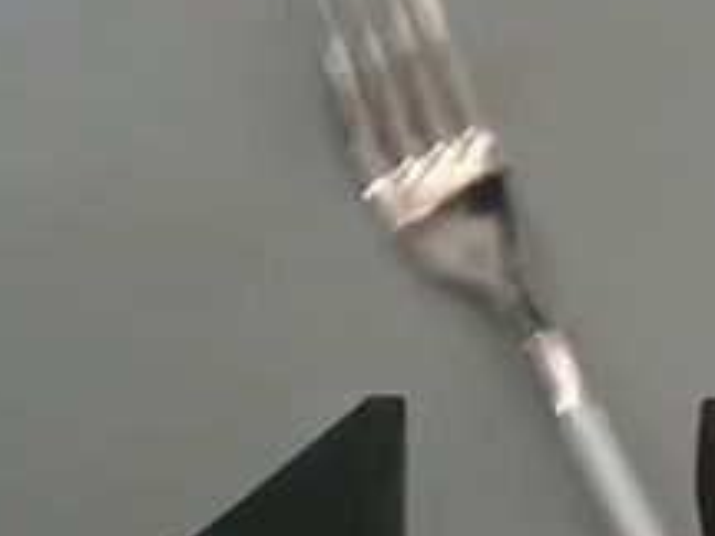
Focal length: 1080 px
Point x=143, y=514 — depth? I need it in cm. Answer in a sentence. Its depth is about 15.1cm.
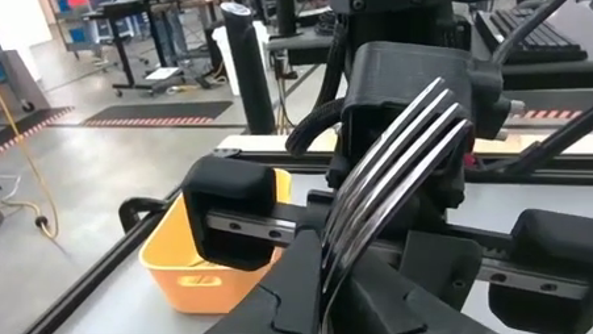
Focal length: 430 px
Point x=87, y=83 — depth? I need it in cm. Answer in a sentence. Its depth is about 496.8cm.
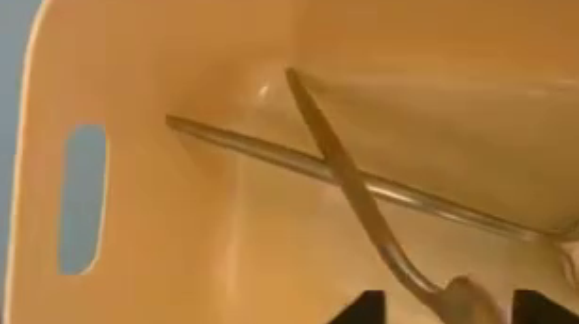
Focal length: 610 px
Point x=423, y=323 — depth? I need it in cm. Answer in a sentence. Its depth is about 19.6cm.
